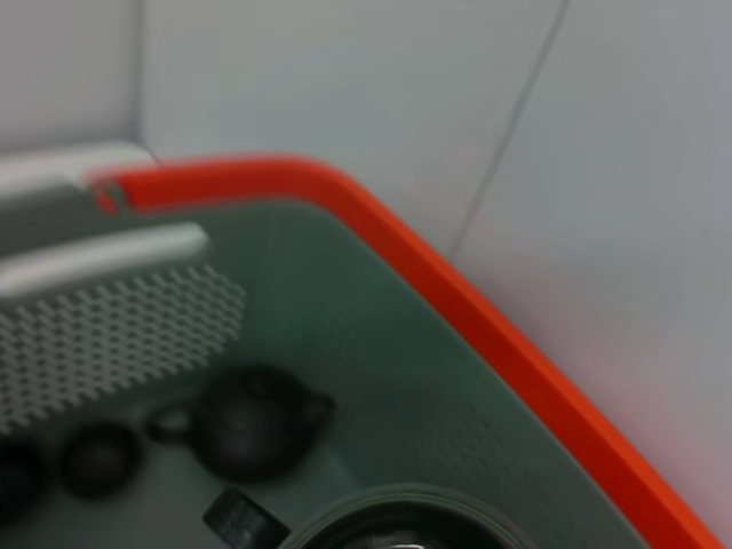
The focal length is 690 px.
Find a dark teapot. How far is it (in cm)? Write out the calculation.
Location: (255, 422)
Edge pixels: (210, 469), (267, 367)
Apparent span = √((267 - 210)² + (469 - 367)²) = 117 px
Physical span ≈ 6.8 cm
Depth = focal length × physical span / apparent span = 690 × 6.8 / 117 = 40.1 cm
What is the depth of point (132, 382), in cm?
42.5
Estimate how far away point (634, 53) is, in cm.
30.2
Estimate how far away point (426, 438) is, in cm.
38.2
